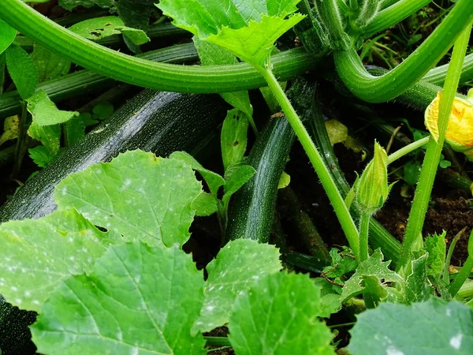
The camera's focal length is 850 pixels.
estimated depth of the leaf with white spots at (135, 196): 77.3 centimeters
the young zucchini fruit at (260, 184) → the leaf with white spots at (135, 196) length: 24.1 centimeters
